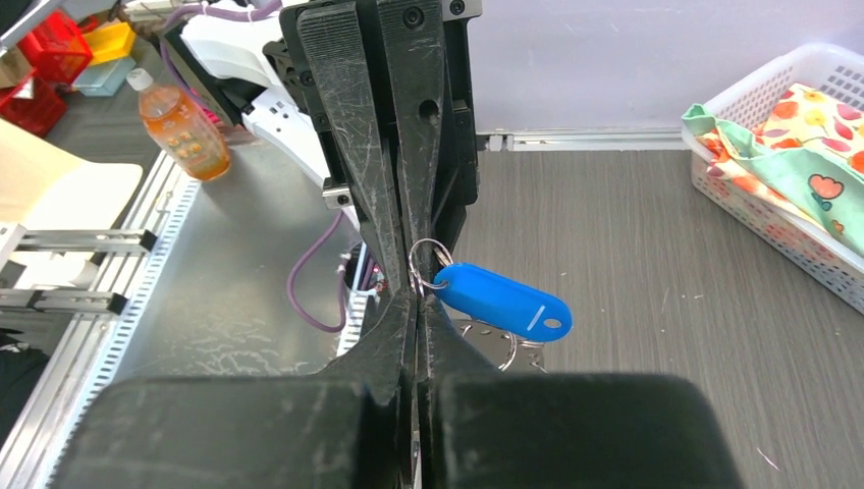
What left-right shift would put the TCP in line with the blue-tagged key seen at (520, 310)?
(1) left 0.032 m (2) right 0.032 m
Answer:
(2)
